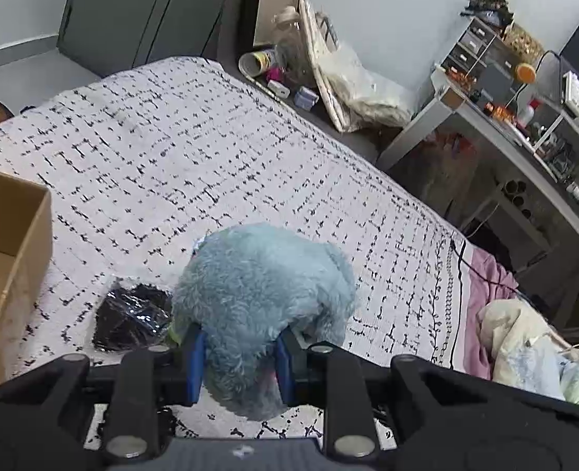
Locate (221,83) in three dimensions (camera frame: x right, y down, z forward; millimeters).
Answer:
(-121, -284, 685)

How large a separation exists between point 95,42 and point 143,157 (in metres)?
1.242

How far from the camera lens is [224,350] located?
5.18 inches

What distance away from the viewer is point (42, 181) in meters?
0.350

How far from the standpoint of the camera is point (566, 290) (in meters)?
1.169

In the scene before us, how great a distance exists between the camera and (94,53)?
132.5 centimetres

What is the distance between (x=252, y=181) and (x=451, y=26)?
0.838 meters

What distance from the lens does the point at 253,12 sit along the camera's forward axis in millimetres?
785

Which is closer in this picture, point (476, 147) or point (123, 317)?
point (123, 317)

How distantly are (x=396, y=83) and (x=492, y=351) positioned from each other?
32.56 inches

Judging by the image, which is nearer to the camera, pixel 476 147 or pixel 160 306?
pixel 160 306

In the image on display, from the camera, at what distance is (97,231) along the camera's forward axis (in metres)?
0.351

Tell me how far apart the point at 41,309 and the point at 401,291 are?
1.384ft

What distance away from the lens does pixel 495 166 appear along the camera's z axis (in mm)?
979

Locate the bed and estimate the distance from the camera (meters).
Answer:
(193,163), 0.479 meters

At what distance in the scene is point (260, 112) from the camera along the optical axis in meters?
0.676

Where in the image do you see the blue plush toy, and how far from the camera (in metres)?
(261,304), 0.134 metres

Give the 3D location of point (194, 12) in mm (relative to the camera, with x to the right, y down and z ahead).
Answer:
(-302, -765, 1146)

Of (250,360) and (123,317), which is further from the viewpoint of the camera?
(123,317)
